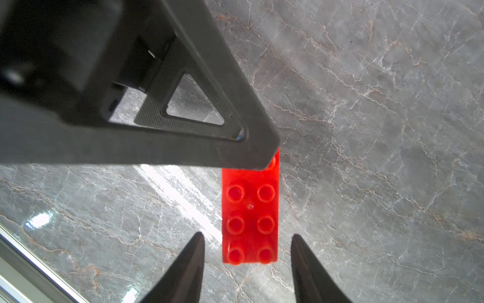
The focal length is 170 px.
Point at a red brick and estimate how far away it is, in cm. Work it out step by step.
Location: (250, 210)
Opposite edges: (221, 206), (278, 206)
Span in pixels = 278 − 221 = 57 px
Real span ≈ 2.9 cm
Depth = focal length × real span ÷ span in pixels = 170 × 2.9 ÷ 57 = 8.6 cm
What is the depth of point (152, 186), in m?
0.18
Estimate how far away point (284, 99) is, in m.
0.17
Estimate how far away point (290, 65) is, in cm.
17.1
